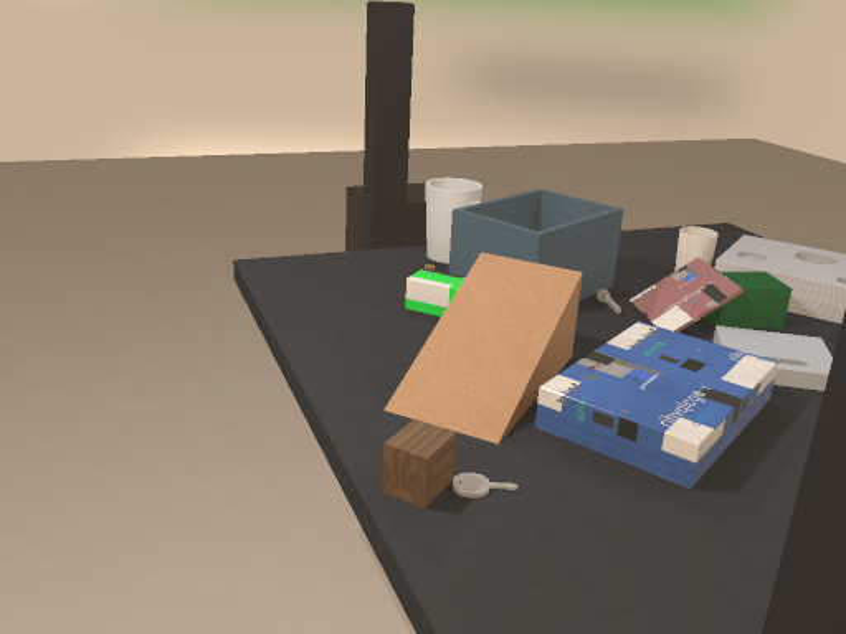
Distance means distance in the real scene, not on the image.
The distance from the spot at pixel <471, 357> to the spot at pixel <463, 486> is 16.5 cm.
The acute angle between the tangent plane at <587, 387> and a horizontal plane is 0 degrees.
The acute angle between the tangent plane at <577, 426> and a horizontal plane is 90 degrees.
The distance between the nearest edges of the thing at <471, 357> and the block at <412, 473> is 6.5 cm.
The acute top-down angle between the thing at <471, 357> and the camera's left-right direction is 63 degrees.
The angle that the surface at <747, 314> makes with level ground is 90 degrees.
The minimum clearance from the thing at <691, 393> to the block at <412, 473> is 11.2 cm.
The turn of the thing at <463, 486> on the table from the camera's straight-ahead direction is 90 degrees.
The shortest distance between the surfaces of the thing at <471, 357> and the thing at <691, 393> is 1.7 cm.
